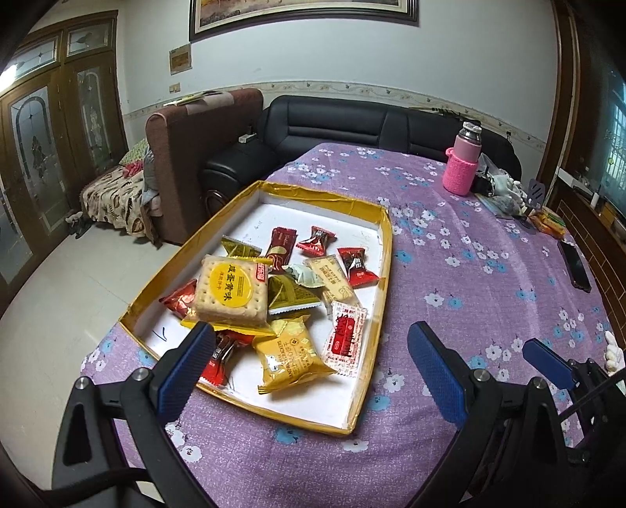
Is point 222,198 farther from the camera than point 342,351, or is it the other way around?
Point 222,198.

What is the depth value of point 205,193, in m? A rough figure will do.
1.3 m.

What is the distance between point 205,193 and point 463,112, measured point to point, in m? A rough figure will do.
1.8 m.

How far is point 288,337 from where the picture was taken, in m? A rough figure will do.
0.2 m.

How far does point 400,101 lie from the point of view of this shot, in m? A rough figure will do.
1.3 m.

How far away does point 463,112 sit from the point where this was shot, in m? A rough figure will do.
1.2 m.

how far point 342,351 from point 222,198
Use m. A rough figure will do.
1.3 m.

